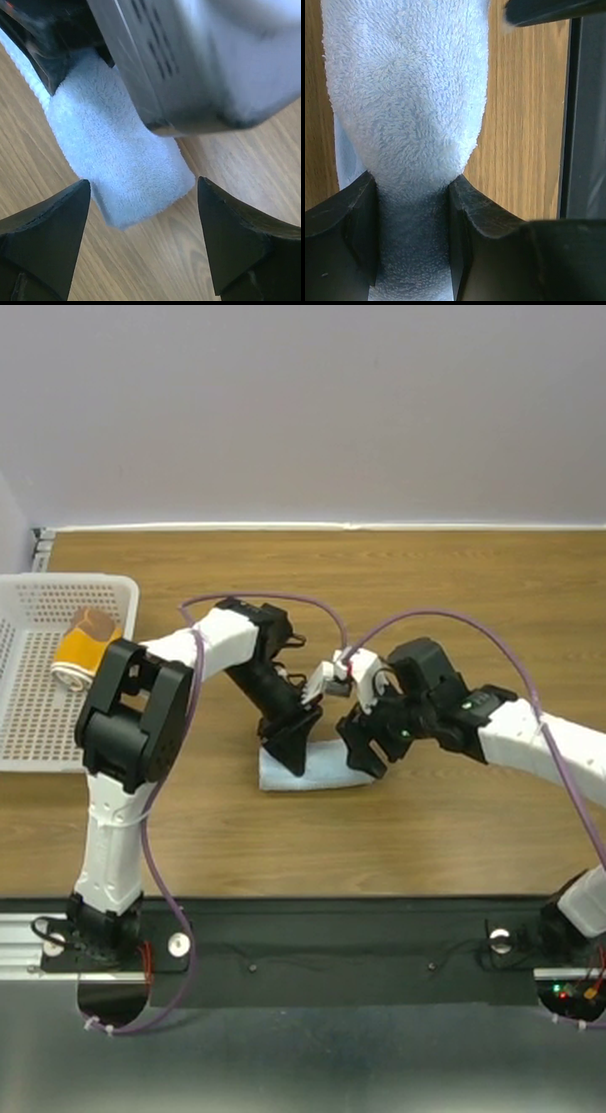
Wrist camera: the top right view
Prompt: Robot, is the blue towel @ (410, 68) under 140 millimetres from your finger tips? True or false?
Response: True.

